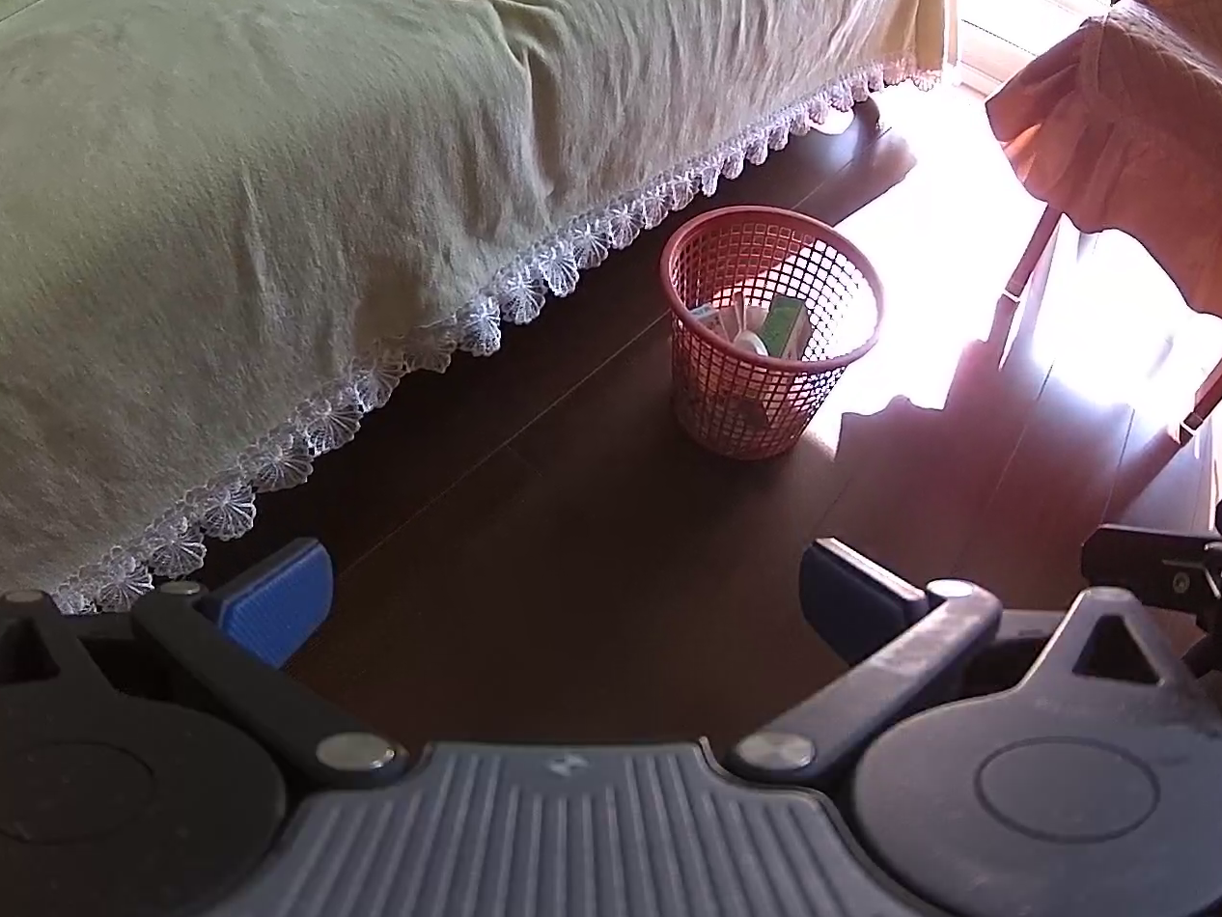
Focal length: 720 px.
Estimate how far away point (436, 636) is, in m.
0.580
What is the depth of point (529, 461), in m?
0.690
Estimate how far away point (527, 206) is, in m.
0.563
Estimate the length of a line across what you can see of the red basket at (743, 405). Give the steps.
Actual span ≈ 23.6 cm
Edges: (763, 206), (787, 449)
Apparent span = √((787 − 763)² + (449 − 206)²) = 244 px
